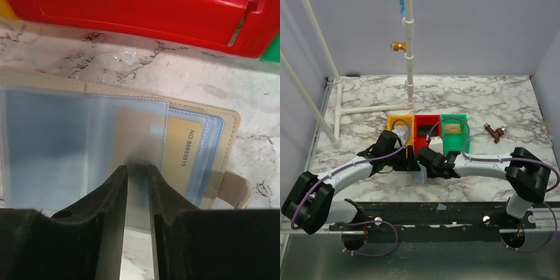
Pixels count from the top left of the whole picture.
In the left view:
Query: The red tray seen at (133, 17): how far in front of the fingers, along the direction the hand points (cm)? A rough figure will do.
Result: 3 cm
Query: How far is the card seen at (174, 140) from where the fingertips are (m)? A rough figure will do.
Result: 0.03 m
